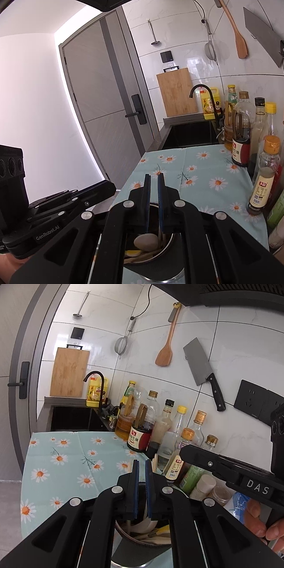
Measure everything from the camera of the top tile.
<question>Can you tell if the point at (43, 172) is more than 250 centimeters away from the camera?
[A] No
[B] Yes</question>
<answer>[A] No</answer>
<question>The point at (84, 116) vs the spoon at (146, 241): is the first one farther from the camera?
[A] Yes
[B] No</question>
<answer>[A] Yes</answer>
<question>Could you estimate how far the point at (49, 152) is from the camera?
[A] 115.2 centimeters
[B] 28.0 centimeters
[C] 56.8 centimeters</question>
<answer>[A] 115.2 centimeters</answer>
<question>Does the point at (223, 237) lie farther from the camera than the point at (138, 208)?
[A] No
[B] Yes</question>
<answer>[A] No</answer>
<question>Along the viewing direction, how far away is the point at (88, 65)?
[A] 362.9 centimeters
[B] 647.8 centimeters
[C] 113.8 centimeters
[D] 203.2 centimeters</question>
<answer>[C] 113.8 centimeters</answer>
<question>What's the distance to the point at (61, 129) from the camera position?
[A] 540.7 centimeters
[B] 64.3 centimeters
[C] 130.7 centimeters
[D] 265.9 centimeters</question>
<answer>[C] 130.7 centimeters</answer>
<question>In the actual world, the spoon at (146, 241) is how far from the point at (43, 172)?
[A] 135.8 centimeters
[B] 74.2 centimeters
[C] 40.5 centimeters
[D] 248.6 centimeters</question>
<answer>[A] 135.8 centimeters</answer>
